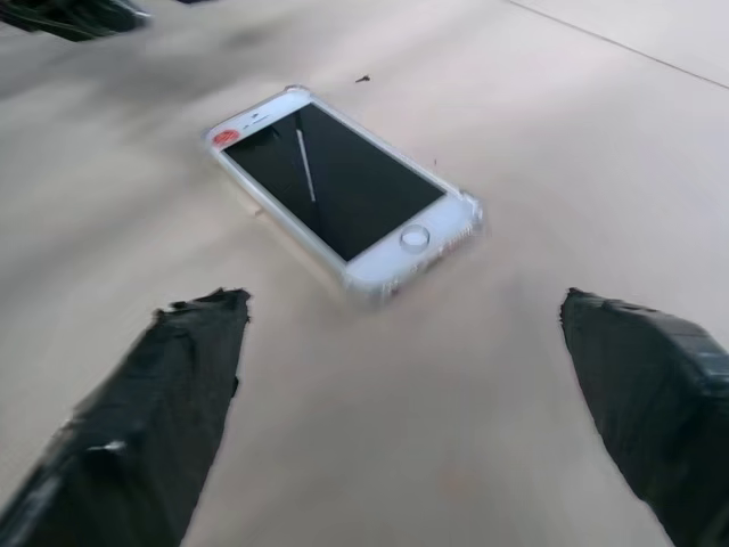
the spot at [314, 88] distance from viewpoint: 0.223 meters
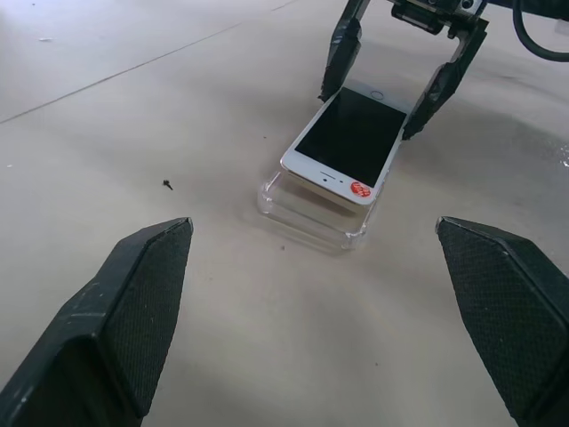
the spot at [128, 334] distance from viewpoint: 0.062 meters
